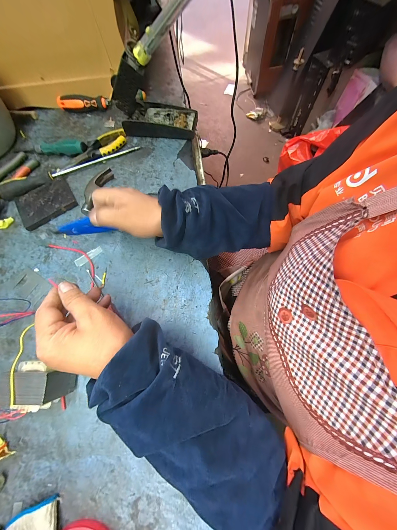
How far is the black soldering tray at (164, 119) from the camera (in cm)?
46.4
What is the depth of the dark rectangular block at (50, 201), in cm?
40.6
